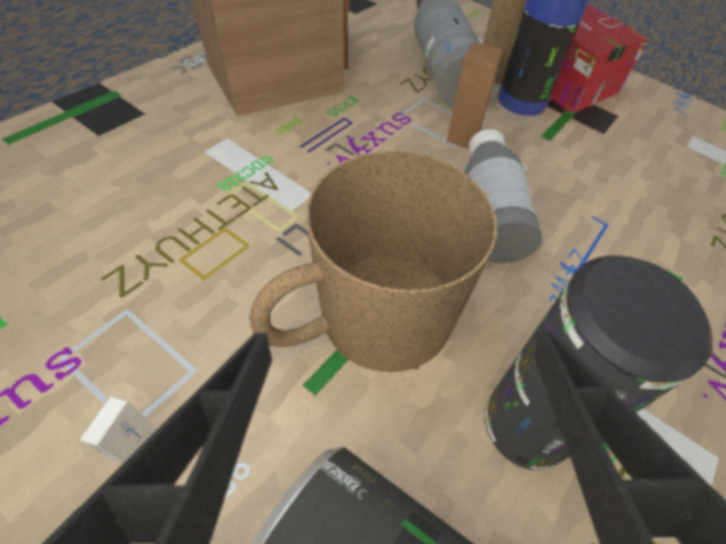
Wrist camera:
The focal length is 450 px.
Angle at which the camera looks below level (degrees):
54
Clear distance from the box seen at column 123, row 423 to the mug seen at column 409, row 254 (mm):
60
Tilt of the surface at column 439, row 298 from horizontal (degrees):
88
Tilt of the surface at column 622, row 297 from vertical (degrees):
90
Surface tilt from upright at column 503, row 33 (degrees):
0
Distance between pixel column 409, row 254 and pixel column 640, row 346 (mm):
191
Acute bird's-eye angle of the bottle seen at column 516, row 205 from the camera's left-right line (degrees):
89
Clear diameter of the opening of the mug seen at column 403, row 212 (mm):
94
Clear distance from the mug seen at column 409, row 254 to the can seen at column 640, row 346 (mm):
37
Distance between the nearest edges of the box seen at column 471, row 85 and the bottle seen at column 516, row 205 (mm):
19
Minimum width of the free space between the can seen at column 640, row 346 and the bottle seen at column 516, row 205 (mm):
94
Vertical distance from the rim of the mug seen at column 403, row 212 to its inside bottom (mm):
92
